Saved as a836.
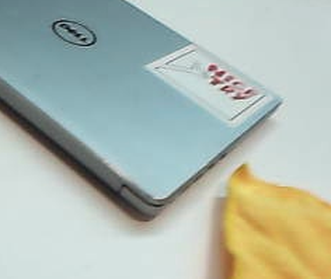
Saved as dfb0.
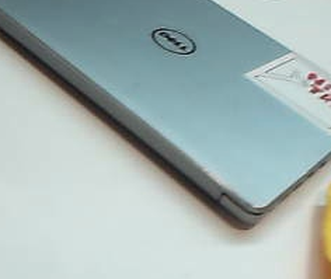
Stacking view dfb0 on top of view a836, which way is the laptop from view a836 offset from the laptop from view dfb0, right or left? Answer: Left
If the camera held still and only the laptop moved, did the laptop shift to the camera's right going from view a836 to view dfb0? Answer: Yes
